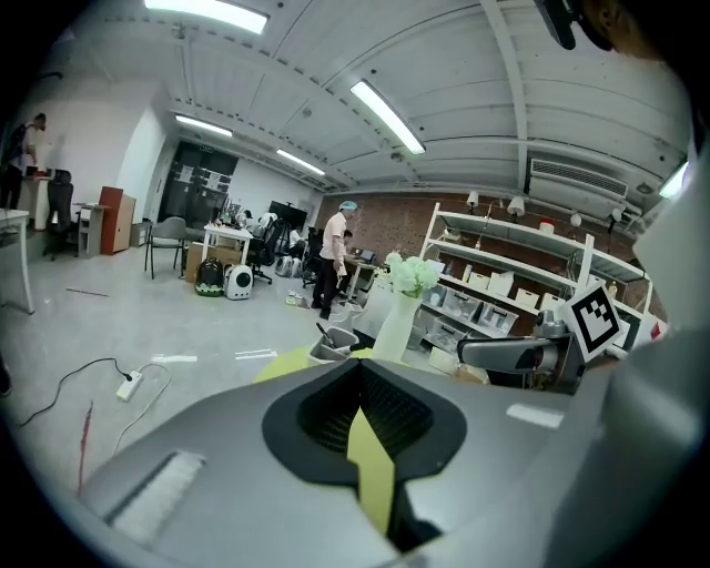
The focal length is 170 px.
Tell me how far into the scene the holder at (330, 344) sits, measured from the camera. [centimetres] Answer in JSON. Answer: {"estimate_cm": 41.4}
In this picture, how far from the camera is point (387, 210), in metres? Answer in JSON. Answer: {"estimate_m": 3.603}
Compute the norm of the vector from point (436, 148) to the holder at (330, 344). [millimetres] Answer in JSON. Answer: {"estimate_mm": 3034}
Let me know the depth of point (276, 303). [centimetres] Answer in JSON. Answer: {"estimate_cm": 207.4}
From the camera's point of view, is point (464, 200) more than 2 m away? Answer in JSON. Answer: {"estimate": true}
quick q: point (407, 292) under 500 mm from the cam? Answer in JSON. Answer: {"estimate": true}
